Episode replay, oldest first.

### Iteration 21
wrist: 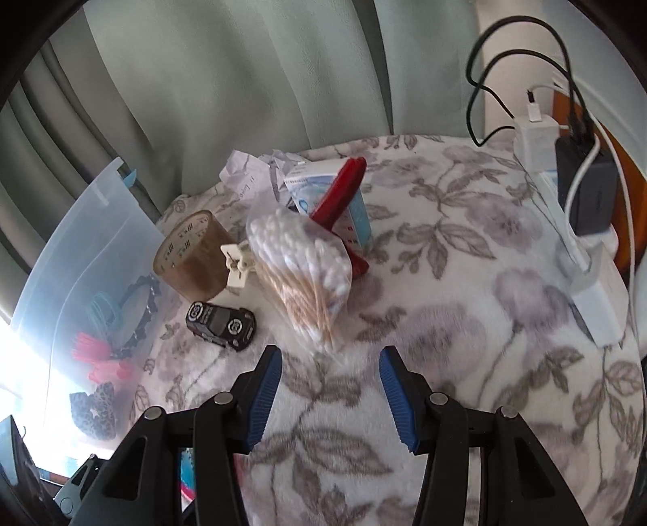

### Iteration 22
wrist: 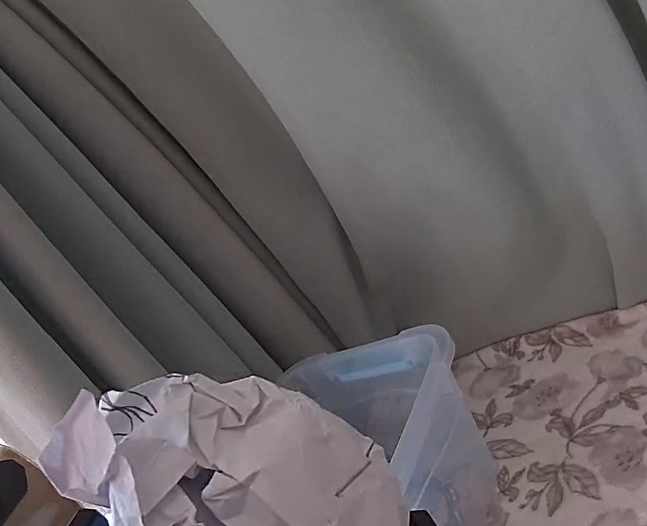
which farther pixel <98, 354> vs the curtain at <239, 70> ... curtain at <239, 70>
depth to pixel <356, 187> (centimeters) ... 48.9
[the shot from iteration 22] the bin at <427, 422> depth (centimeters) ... 29.9
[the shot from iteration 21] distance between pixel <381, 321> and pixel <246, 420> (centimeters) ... 10.9
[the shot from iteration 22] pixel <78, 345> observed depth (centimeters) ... 36.9
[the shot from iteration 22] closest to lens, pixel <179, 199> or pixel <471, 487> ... pixel <471, 487>
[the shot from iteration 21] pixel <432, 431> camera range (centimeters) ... 6.3
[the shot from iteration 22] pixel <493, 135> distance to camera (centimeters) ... 42.6
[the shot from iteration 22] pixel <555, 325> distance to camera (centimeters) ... 51.2
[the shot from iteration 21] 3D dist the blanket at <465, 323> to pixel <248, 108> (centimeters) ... 34.7
